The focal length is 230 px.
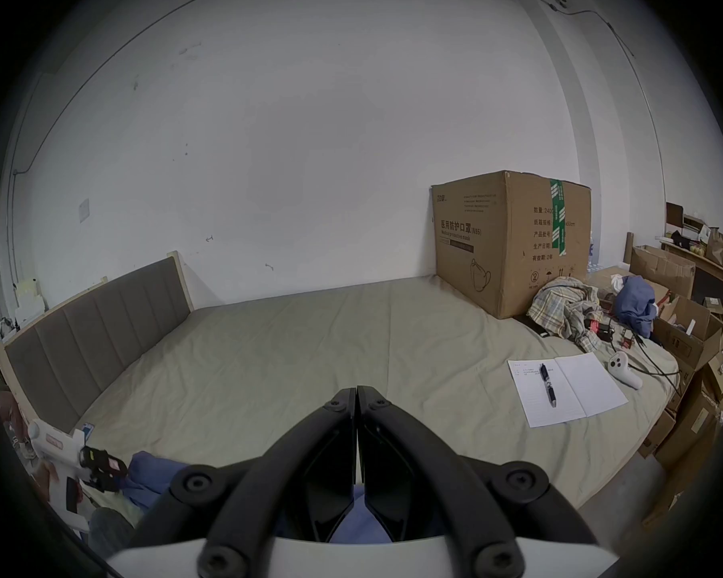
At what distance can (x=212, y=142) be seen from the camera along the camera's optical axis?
907 mm

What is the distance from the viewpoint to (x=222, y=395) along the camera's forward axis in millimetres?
475

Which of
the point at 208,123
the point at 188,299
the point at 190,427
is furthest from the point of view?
the point at 188,299

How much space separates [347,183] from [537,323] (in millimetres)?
1026

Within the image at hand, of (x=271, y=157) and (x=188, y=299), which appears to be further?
(x=188, y=299)

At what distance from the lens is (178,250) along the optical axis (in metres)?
1.074

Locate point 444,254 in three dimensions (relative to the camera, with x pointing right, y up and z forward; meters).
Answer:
(0.427, 0.177, 1.113)

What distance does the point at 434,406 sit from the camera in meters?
0.409

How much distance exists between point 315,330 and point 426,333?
14.97 inches

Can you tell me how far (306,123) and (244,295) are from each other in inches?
39.60

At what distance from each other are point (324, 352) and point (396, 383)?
0.806 feet

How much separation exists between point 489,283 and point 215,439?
927mm

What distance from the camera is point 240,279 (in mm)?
1173

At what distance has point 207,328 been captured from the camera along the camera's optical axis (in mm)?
880

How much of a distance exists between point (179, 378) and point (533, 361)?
1.028 meters

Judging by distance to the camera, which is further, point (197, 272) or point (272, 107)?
point (197, 272)

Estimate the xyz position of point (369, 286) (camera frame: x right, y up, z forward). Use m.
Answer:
(0.042, 0.014, 1.163)

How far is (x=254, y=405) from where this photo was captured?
1.480ft

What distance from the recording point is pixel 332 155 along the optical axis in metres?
1.018

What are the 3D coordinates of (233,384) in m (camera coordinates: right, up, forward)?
(-0.347, -0.258, 0.521)

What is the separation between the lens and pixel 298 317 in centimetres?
89.6

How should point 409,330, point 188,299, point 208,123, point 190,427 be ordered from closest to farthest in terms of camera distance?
1. point 190,427
2. point 409,330
3. point 208,123
4. point 188,299

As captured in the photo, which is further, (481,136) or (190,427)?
(481,136)
